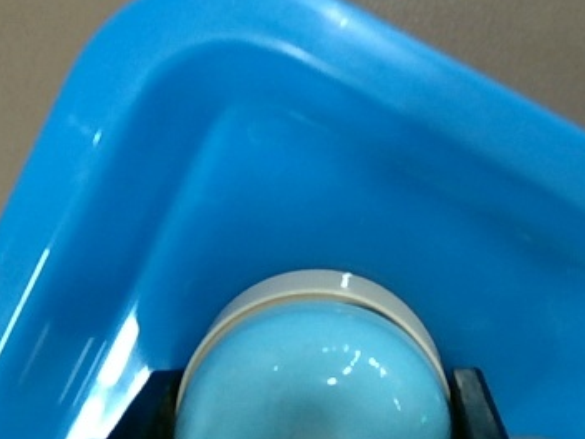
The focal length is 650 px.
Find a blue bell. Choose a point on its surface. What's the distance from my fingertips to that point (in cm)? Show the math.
Where the fingertips would meet: at (315, 394), depth ≈ 16.4 cm
Blue bell: at (314, 401), depth ≈ 12.0 cm
Ahead = object depth - fingertip depth = 12.0 - 16.4 = -4.4 cm
Right of the fingertips ≈ 0.3 cm
Down from the fingertips ≈ -1.5 cm
Straight-line distance = √(ahead² + right² + down²) = √((-4.4)² + 0.3² + (-1.5)²) = 4.7 cm
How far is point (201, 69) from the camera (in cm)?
12.8
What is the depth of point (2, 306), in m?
0.13
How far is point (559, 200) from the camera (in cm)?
12.5
